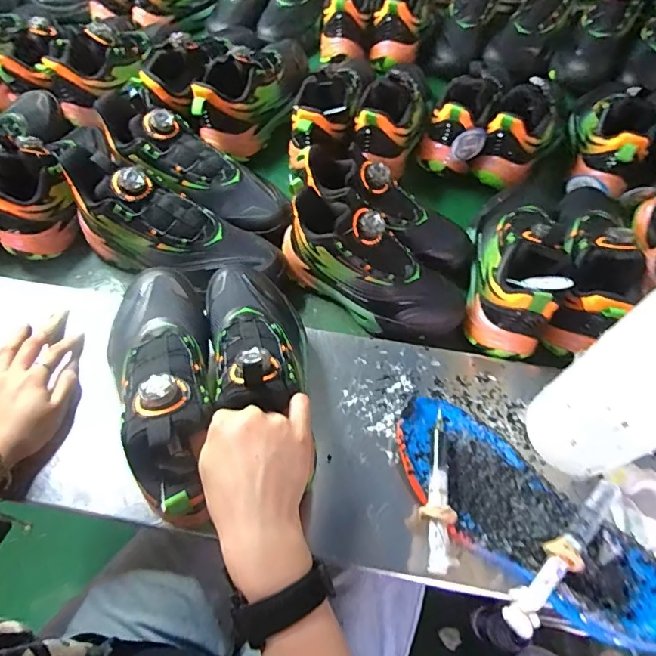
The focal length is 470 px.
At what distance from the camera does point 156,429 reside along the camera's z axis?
0.341 metres

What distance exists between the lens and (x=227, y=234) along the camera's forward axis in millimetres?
554

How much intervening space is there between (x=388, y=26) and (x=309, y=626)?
32.91 inches

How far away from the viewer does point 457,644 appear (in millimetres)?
995

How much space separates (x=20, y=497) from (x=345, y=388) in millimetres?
326

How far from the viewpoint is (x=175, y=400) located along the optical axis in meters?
0.365

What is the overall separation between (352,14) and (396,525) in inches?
29.38

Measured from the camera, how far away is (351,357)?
0.525 meters

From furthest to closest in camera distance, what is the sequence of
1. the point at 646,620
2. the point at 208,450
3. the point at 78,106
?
the point at 78,106
the point at 646,620
the point at 208,450

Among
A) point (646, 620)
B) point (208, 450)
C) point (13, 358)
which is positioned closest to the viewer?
point (208, 450)

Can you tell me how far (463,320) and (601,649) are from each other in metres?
0.955

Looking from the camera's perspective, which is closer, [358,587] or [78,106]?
[358,587]

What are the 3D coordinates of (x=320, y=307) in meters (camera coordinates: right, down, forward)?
(-0.010, -0.025, 0.594)

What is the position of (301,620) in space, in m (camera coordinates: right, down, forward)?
(-0.017, 0.181, 0.290)

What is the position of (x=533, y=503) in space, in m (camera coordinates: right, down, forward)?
(0.188, 0.161, 0.429)

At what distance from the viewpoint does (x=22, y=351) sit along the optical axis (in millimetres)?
482

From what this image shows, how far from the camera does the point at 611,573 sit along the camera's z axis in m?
0.400

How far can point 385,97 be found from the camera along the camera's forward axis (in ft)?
2.083

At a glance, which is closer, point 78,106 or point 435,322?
point 435,322

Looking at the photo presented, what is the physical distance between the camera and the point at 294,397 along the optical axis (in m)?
0.374

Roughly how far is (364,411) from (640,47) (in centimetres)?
79.5

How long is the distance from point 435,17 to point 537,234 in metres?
0.592

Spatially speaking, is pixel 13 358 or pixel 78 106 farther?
pixel 78 106
